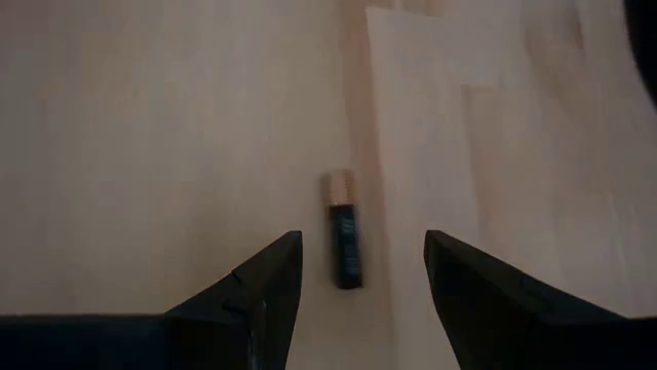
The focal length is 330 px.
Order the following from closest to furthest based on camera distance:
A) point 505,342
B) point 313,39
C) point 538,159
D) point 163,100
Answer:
point 505,342
point 163,100
point 313,39
point 538,159

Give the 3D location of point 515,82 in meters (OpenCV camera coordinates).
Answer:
(0.094, -0.054, 0.168)

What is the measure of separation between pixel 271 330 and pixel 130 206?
0.07 metres

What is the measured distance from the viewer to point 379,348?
0.12 metres

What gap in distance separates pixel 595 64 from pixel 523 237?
0.395 ft

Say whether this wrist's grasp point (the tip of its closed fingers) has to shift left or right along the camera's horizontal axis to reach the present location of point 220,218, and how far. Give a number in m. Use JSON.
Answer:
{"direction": "left", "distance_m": 0.048}

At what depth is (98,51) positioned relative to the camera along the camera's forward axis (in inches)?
4.32

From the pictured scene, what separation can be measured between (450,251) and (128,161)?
4.04 inches

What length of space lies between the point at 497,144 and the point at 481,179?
21 mm

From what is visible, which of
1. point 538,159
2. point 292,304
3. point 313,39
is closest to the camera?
point 292,304

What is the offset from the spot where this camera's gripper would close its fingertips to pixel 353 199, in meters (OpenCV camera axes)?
(-0.001, -0.014, 0.021)

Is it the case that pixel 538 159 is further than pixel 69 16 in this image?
Yes

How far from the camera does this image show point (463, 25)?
0.16 metres

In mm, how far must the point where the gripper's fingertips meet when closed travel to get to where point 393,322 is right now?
40

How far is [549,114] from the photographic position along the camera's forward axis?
0.17 m

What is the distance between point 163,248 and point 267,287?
0.06 metres

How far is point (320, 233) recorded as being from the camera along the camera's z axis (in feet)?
0.41

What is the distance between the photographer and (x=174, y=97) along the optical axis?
0.378ft

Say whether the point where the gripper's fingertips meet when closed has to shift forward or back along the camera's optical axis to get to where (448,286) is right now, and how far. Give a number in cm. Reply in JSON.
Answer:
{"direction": "back", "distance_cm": 2.2}

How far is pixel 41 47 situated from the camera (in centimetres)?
10.5

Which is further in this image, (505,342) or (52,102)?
(52,102)

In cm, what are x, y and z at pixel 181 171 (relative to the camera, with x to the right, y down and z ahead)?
(-5.1, -0.6, 11.2)

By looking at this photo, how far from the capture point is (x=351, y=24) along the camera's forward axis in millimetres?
143

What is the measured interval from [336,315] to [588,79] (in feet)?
0.63

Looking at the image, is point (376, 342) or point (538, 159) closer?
point (376, 342)

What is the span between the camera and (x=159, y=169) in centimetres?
11.0

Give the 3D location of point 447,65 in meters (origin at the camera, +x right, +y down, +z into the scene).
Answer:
(0.055, -0.058, 0.156)
